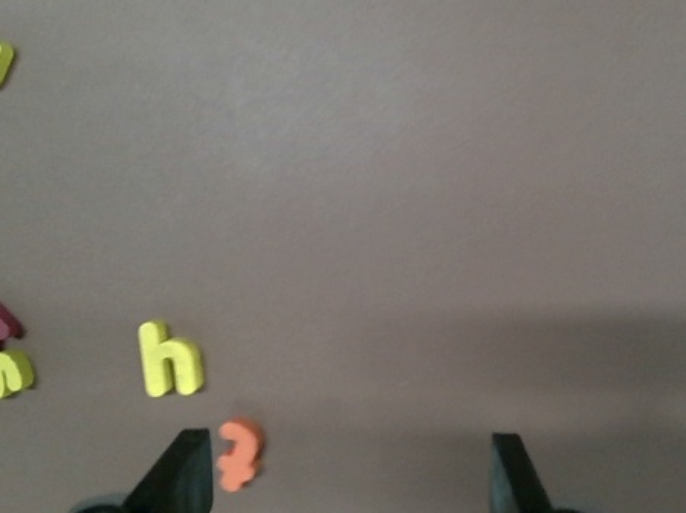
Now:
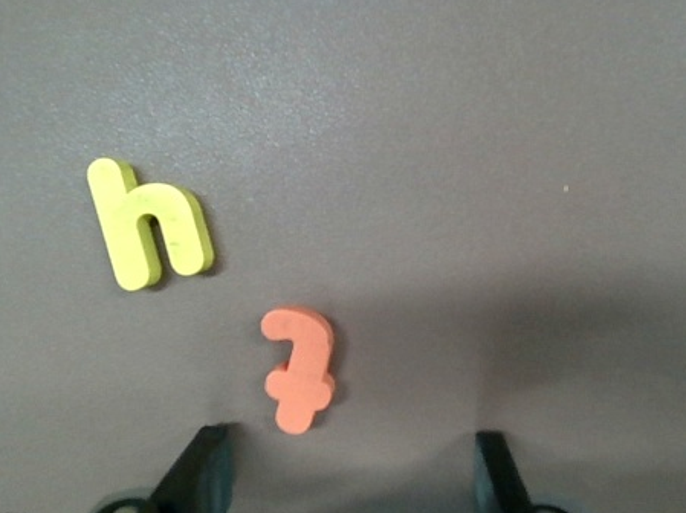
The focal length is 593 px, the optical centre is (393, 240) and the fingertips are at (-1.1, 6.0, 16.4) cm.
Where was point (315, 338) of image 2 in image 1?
[249, 441]
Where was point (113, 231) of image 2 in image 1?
[148, 363]
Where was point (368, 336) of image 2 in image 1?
[282, 441]
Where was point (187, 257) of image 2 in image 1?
[186, 385]
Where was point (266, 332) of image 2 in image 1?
[221, 434]
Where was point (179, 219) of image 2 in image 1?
[185, 363]
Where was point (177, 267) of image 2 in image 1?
[180, 390]
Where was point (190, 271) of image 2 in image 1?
[187, 392]
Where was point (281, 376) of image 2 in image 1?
[227, 459]
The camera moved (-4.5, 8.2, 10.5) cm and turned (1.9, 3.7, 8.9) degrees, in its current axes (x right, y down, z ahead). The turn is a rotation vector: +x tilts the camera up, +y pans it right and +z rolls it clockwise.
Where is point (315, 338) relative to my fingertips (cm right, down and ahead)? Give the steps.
In image 1: (249, 441)
Lens distortion: small
Corrected for the turn = (249, 441) rotated by (-1.9, -3.7, -8.9) degrees = (241, 490)
Shift in y = 490 − 338 = 152 px
Pixels from centre = 490 − 240 = 250 px
Depth = (focal length × move down − pixels from centre × move ahead) ÷ shift = (593 × 8.2 − 250 × 10.5) ÷ 152 = (4862.6 − 2625) ÷ 152 = 2237.6 ÷ 152 = 14.7 cm
Right of the camera = (x − centre x) × depth ÷ focal length = (315 − 393) × 14.7 ÷ 593 = -1.9 cm
Down from the camera = (y − centre y) × depth ÷ focal length = (338 − 240) × 14.7 ÷ 593 = 2.4 cm
From the fingertips = (right, down, depth) − fingertips = (-1.9, 2.4, 14.7) − (-1.1, 6.0, 16.4) = (-0.8, -3.6, -1.7) cm
Between the fingers? no
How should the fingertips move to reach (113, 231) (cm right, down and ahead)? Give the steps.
In image 1: (148, 363)
Lens distortion: small
Corrected for the turn = (148, 363) rotated by (-1.9, -3.7, -8.9) degrees = (124, 428)
Shift in y = 428 − 231 = 197 px
Pixels from centre = 428 − 240 = 188 px
Depth = (focal length × move down − pixels from centre × move ahead) ÷ shift = (593 × 8.2 − 188 × 10.5) ÷ 197 = (4862.6 − 1974) ÷ 197 = 2888.6 ÷ 197 = 14.7 cm
Right of the camera = (x − centre x) × depth ÷ focal length = (113 − 393) × 14.7 ÷ 593 = -6.9 cm
Down from the camera = (y − centre y) × depth ÷ focal length = (231 − 240) × 14.7 ÷ 593 = -0.2 cm
From the fingertips = (right, down, depth) − fingertips = (-6.9, -0.2, 14.7) − (-1.1, 6.0, 16.4) = (-5.8, -6.2, -1.7) cm
Between the fingers? no
